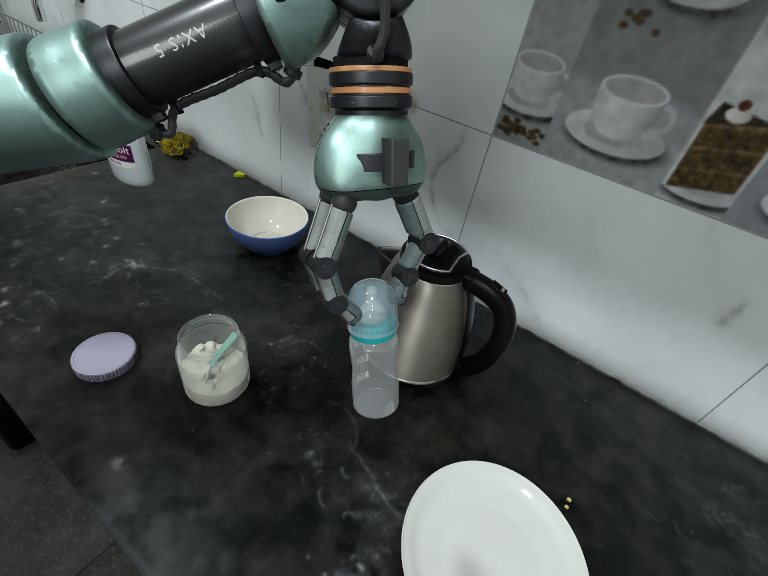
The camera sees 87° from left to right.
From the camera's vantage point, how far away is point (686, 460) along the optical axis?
565 millimetres

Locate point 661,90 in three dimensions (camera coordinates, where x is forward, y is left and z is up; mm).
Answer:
(461, -316, 225)

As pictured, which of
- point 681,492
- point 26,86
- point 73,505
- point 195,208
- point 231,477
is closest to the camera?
point 26,86

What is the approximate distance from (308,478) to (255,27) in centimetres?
44.3

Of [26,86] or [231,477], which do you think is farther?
[231,477]

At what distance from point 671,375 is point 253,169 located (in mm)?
928

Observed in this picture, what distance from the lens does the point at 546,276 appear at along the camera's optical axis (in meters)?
0.65

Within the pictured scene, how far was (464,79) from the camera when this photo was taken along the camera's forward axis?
584 millimetres

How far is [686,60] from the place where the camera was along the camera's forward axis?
43.7 centimetres

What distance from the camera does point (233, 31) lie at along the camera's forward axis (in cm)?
24.9

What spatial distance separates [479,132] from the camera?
0.61 m

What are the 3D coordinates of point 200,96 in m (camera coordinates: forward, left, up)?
(0.285, 0.129, 0.134)

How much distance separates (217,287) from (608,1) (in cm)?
66.4

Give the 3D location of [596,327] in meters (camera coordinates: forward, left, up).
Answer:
(0.641, -0.336, -0.062)

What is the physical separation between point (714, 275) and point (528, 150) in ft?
0.94

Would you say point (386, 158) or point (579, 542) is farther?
point (579, 542)

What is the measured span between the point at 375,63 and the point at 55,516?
138.1 cm

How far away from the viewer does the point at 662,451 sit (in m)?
0.57

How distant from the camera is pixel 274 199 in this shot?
0.81m

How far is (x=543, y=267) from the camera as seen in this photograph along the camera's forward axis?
0.65 metres

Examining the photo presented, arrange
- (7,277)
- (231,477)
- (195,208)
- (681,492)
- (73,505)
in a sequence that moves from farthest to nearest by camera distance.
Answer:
(73,505) → (195,208) → (7,277) → (681,492) → (231,477)

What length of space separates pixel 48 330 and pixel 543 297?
747 millimetres

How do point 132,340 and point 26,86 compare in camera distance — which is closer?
point 26,86
